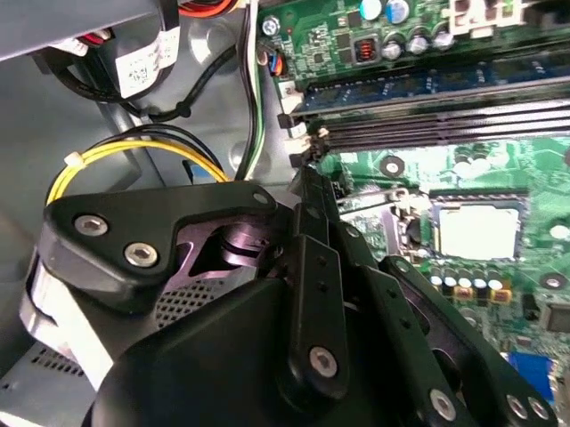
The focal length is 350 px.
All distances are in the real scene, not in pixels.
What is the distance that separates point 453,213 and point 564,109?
61 millimetres

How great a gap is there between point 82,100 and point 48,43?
0.144 m

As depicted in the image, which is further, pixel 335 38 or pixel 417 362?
pixel 335 38

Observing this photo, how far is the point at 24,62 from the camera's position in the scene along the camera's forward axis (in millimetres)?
164

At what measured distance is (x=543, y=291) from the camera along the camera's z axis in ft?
0.621

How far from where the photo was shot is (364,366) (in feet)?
0.252

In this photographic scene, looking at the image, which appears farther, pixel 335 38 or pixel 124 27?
pixel 124 27

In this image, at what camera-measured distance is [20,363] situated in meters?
0.149

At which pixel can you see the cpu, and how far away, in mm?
[478, 234], 174 mm

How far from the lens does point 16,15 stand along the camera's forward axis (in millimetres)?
63

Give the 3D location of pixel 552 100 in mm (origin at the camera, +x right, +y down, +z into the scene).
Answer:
(100, -41, 130)

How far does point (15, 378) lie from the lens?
143mm

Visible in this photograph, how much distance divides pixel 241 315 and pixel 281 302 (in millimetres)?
12

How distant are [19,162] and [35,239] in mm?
38

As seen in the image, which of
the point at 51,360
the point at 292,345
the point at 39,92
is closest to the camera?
the point at 292,345

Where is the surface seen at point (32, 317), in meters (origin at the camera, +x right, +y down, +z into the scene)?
(-0.058, 0.024, 0.080)

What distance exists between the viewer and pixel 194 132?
21.4 cm

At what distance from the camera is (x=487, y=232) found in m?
0.171
